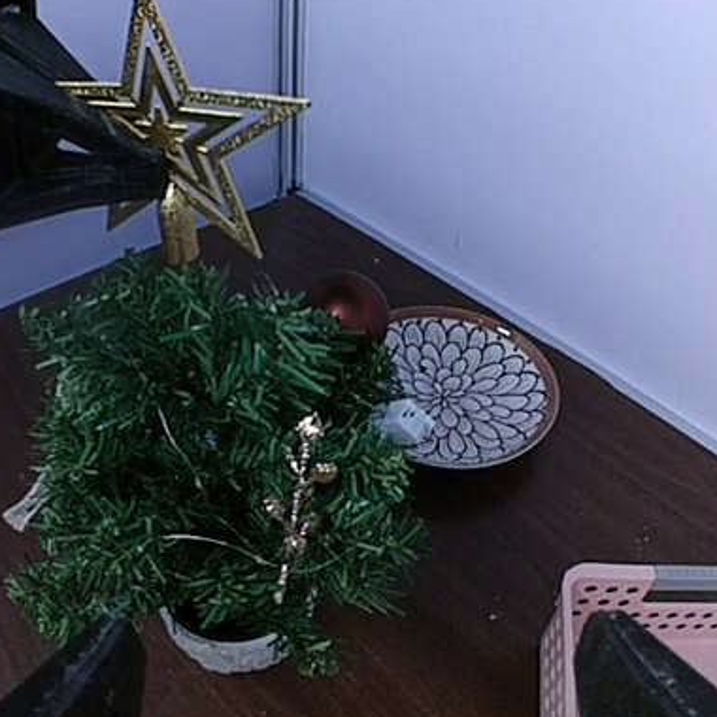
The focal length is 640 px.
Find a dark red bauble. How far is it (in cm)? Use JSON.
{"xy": [355, 300], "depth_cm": 31.6}
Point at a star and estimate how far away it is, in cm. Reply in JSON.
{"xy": [197, 125], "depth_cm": 17.4}
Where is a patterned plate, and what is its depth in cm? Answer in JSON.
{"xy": [485, 385], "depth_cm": 59.5}
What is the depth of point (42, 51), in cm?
17.7
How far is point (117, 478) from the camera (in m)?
0.242
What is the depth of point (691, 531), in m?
0.474
